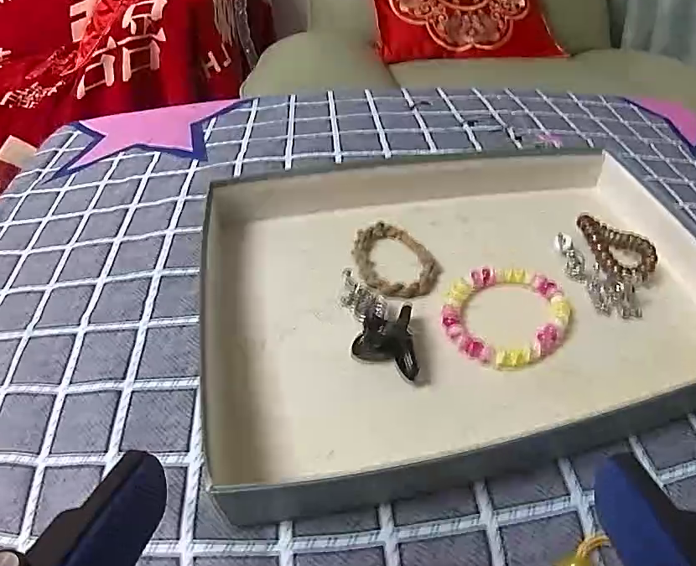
Prompt: Can you tell how far the point at (56,545) is from the camera?
[1] 125 mm
[2] 70 mm
[3] 39 mm
[4] 22 mm
Response: 2

Prompt: The shallow cream tray @ (486,411) — depth?
[1] 387 mm
[2] 687 mm
[3] 218 mm
[4] 1219 mm
Response: 3

Prompt: In this picture, how far from the camera is the point at (434,57)?
[1] 475 mm
[2] 962 mm
Response: 2

Prompt: Measured from the camera, is the point at (451,277) farther than the point at (390,457)?
[1] Yes
[2] No
Response: 1

